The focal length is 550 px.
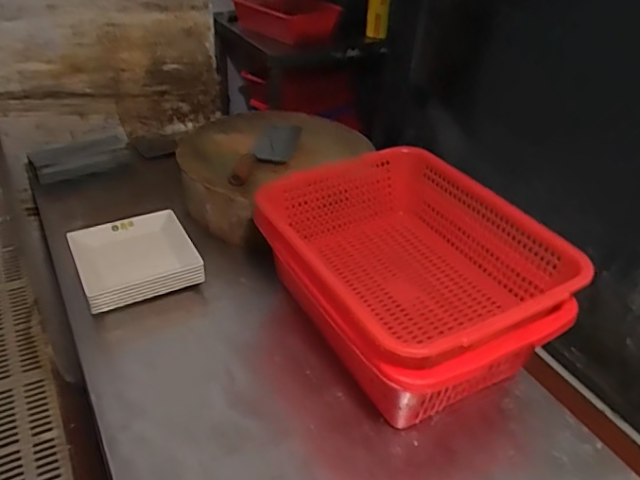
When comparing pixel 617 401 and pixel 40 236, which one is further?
pixel 617 401

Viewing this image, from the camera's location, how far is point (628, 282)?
1.663 metres

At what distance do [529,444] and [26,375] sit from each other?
60.23 inches

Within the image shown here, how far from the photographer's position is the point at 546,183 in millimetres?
2018

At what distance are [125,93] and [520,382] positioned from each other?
1.028m

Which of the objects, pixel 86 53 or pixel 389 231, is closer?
pixel 389 231

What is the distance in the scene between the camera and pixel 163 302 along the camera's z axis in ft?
3.037

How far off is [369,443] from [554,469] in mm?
243

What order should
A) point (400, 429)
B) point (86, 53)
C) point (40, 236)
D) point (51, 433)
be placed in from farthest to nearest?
point (51, 433)
point (40, 236)
point (86, 53)
point (400, 429)

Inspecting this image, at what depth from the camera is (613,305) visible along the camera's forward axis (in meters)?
1.743

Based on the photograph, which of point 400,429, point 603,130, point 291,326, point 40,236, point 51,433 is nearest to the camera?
point 400,429

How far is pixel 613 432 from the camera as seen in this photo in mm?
1731

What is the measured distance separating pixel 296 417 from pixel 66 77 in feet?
2.831

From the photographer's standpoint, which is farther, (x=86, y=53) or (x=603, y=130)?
(x=603, y=130)

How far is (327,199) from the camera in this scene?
973mm

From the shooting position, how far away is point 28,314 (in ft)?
6.098

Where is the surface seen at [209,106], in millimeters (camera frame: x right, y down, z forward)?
(-292, -353, 1450)

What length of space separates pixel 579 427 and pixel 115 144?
1125 mm

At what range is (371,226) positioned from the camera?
1005 mm

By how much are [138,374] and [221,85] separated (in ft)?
2.828

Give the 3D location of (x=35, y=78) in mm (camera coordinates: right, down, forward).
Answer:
(-570, -323, 1109)

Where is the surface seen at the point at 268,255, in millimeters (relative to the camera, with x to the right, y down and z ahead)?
(-96, 29, 1020)

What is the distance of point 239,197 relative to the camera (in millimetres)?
1007
